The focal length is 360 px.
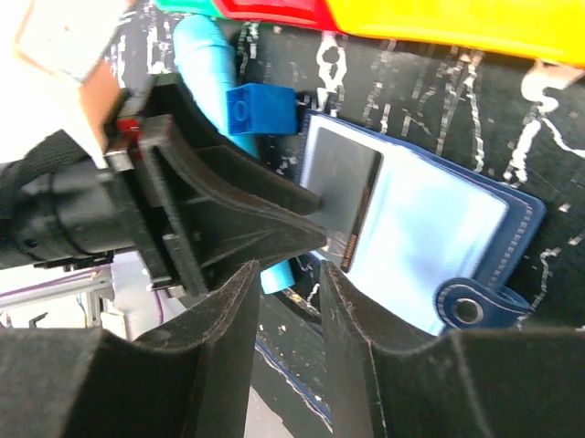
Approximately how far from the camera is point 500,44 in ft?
0.426

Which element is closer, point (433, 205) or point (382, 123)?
point (433, 205)

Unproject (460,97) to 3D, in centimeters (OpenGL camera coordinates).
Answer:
(8.2, 6.2, -17.5)

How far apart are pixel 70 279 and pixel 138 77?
495mm

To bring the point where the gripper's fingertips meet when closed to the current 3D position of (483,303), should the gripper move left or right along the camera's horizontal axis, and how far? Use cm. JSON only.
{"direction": "right", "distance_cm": 7.4}

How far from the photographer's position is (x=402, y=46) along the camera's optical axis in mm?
194

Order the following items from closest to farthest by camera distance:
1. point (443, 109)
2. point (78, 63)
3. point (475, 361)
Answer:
point (475, 361) < point (78, 63) < point (443, 109)

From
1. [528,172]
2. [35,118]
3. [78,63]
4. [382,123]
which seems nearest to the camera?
[78,63]

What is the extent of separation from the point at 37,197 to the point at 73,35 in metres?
0.083

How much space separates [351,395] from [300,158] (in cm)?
21.3

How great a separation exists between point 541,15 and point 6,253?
0.245 m

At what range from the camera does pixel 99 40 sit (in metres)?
0.130

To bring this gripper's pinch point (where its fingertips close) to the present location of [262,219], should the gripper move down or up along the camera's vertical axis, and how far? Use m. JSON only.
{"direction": "up", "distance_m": 0.021}

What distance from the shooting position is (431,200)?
186 mm

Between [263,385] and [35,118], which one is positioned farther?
[35,118]

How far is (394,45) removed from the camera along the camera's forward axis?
0.648 ft

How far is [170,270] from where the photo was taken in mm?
190

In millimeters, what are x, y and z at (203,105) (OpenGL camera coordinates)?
(-73, 95, -289)

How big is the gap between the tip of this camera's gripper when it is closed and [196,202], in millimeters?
58

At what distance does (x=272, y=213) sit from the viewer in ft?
0.629

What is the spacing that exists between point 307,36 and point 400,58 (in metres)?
0.080

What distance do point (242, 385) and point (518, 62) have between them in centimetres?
17.0

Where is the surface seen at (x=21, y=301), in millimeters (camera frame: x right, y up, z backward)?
(-543, -158, -709)

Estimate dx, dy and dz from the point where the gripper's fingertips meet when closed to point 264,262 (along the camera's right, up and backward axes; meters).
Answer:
(-0.015, -0.004, -0.065)

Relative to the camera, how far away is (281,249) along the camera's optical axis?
0.213 m

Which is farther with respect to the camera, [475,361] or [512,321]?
[512,321]

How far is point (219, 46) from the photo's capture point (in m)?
0.287
